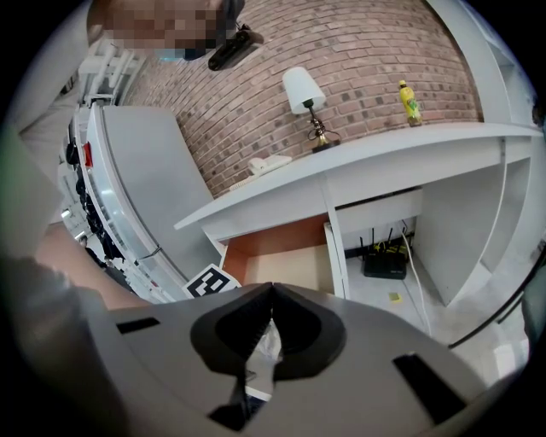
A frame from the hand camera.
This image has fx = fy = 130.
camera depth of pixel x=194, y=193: 72.5 cm
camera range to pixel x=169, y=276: 48.4 cm
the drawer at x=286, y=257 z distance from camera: 36.8 cm
